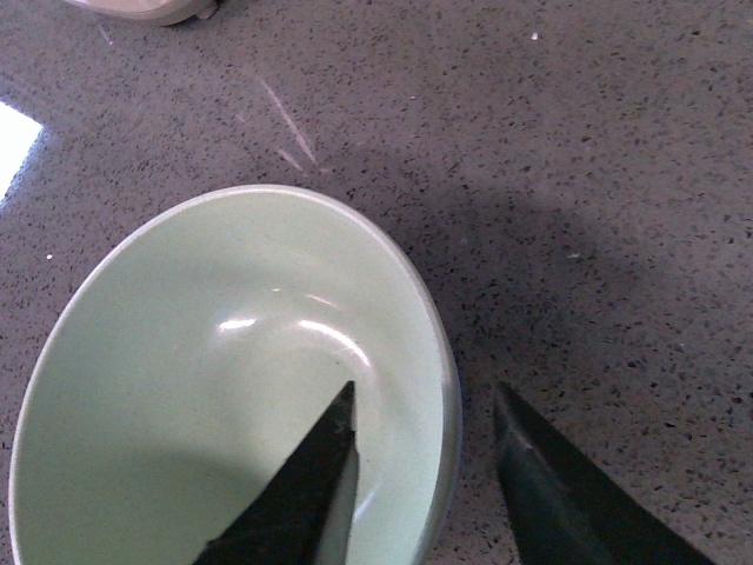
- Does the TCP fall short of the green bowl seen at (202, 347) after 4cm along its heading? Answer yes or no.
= Yes.
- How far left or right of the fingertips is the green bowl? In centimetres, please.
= left: 7
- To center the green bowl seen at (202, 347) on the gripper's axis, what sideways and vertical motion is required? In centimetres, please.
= left: 7 / down: 4
